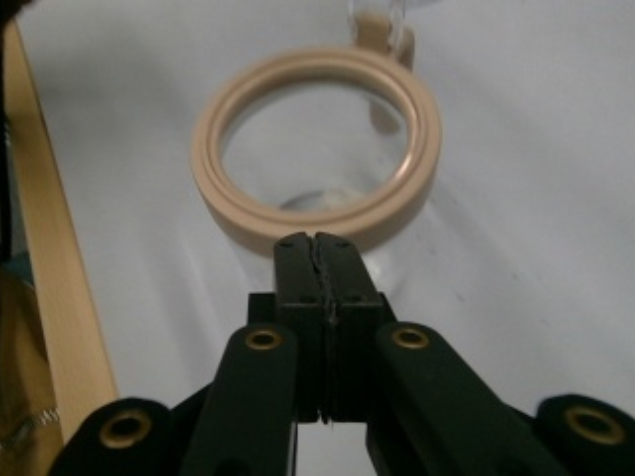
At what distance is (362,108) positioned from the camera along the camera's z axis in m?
0.265

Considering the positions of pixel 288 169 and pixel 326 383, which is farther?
pixel 288 169

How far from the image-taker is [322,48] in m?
0.152

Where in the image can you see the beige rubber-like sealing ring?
(316, 149)

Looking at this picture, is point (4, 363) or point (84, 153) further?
point (84, 153)

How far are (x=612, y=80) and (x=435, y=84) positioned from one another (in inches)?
3.78

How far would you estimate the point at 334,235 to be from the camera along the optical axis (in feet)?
0.350

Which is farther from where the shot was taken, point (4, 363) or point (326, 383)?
point (4, 363)

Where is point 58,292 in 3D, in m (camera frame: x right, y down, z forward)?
(-0.144, 0.031, 0.227)

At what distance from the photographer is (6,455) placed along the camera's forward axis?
0.214m

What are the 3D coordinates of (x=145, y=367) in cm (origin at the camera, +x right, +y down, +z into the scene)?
(-8.1, 6.1, 19.6)

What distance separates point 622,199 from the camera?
224mm

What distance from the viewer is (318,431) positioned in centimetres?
18.0

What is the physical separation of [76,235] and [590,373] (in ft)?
0.850

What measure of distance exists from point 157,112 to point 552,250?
240 mm

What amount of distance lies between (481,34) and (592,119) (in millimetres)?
89

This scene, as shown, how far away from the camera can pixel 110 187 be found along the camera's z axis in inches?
9.75

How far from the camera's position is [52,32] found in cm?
32.1
